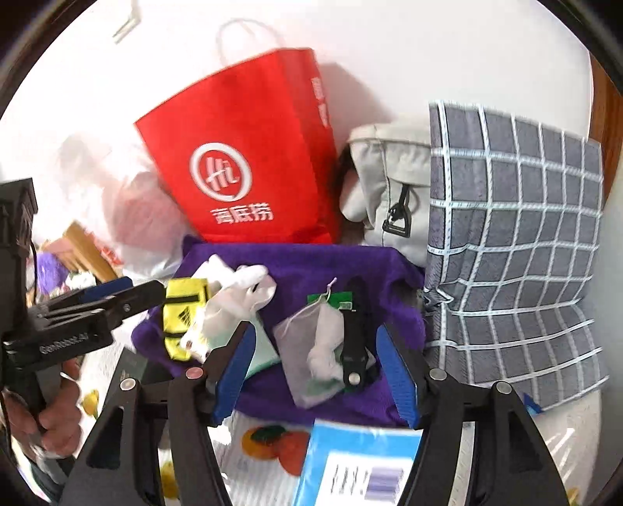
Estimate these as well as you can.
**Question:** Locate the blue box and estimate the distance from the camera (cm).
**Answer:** 358,459, 13.0 centimeters

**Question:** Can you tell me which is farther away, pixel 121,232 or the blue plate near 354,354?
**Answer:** I can't find the blue plate in this picture.

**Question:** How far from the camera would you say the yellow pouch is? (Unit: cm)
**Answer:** Approximately 27.8 centimeters.

